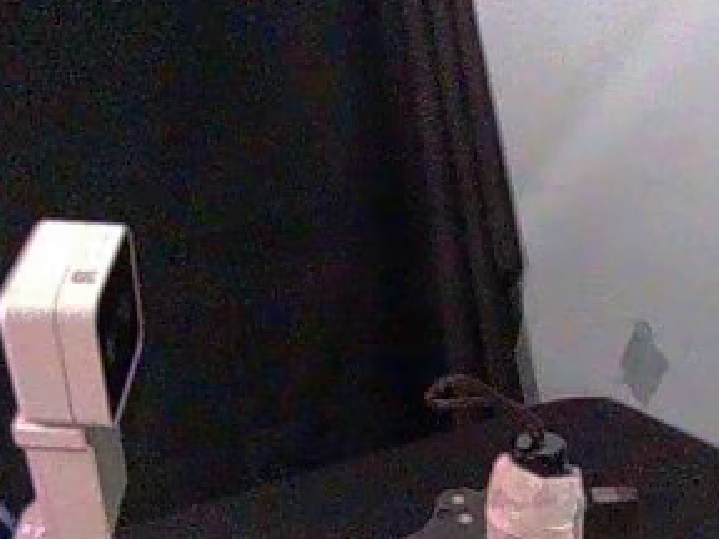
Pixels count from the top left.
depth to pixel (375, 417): 97.4 cm
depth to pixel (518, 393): 99.9 cm
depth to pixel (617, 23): 72.5 cm
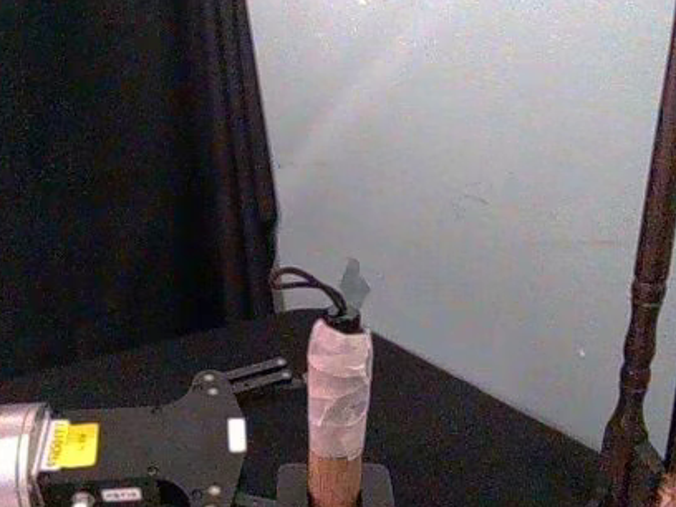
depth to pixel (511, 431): 55.5 cm
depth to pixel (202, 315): 96.5 cm
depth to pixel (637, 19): 43.4 cm
